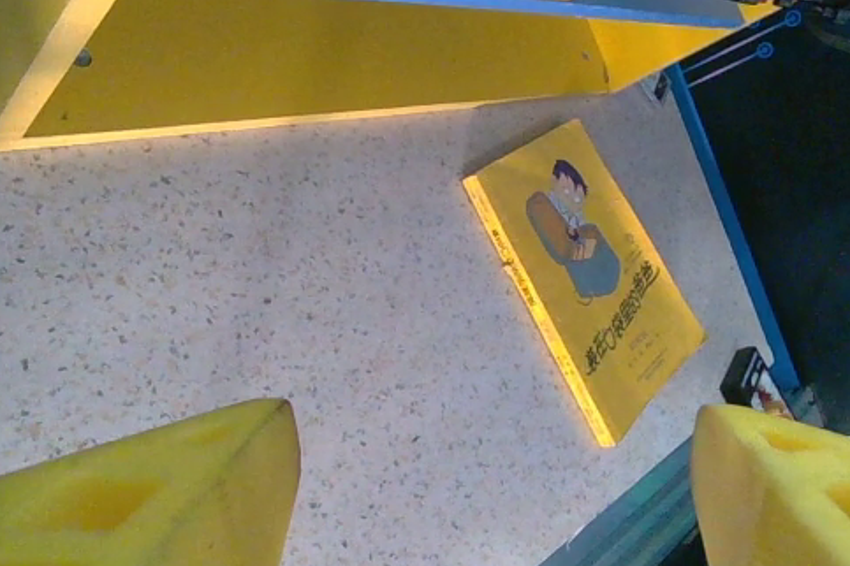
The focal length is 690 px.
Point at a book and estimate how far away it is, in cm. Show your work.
Pixel: (618, 327)
Opposite edges: (523, 148), (654, 393)
Apparent size = sqrt((654 - 523)**2 + (393 - 148)**2) = 278 px
True size ~ 20.7 cm
Distance = focal length * true size / apparent size = 690 * 20.7 / 278 = 51.4 cm
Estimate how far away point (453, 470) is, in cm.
37.9
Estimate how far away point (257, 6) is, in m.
0.376
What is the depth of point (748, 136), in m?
0.782
